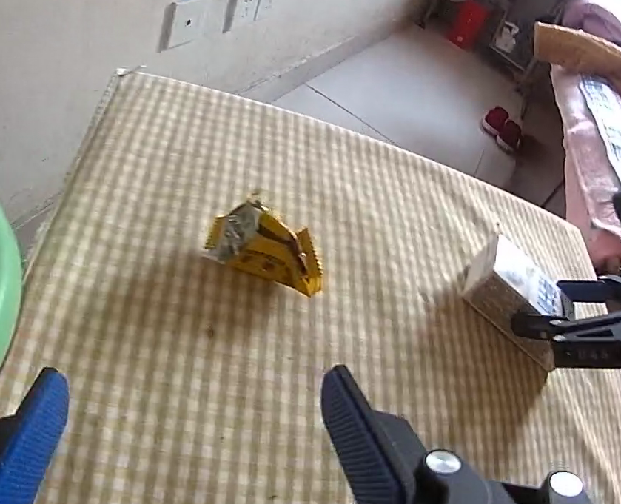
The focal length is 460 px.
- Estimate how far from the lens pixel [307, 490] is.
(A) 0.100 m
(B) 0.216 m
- B
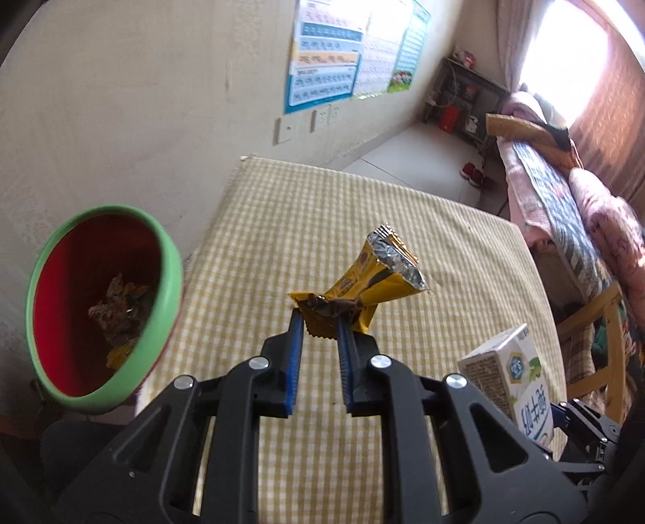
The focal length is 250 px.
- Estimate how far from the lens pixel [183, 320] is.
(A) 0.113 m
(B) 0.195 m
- B
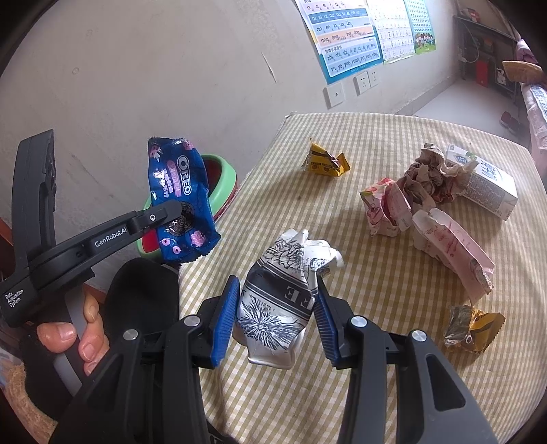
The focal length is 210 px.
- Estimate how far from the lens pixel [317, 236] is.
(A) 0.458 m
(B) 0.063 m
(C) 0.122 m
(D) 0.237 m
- D
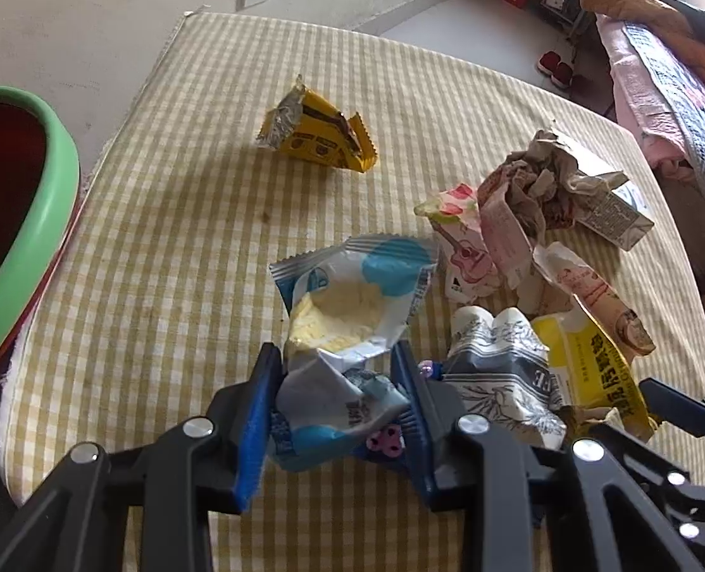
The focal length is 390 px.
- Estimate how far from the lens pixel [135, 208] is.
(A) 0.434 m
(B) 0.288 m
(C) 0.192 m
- C
